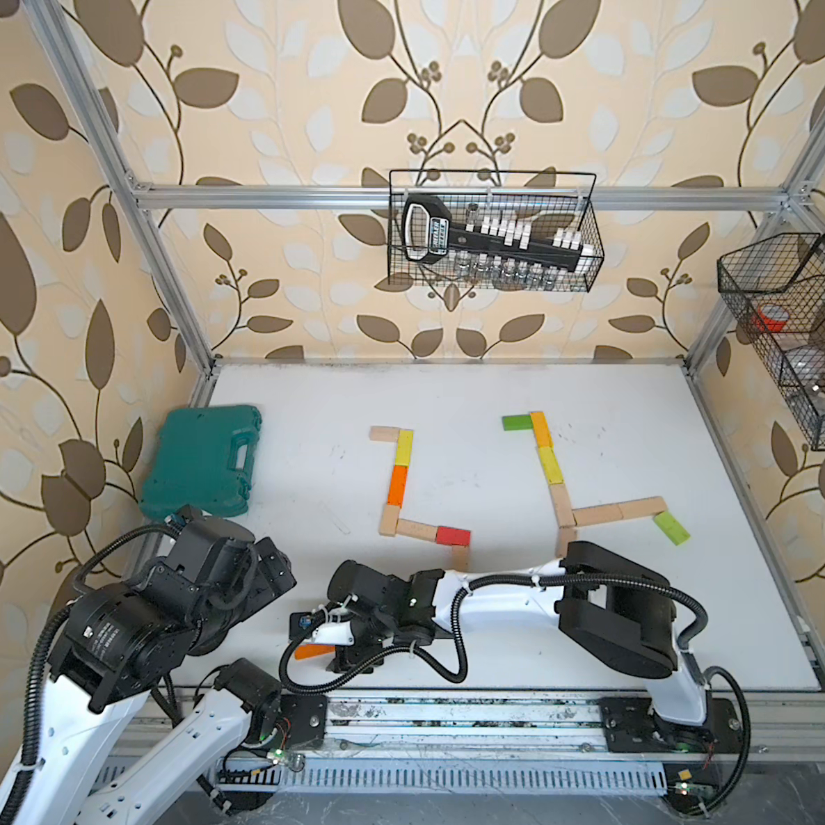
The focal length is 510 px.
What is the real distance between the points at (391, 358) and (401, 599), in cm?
69.5
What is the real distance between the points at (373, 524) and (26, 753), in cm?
62.0
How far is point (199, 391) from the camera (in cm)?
123.8
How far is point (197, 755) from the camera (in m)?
0.569
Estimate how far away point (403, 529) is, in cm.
94.8
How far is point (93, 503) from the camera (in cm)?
85.7
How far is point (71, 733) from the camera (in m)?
0.383
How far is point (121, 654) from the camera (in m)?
0.387
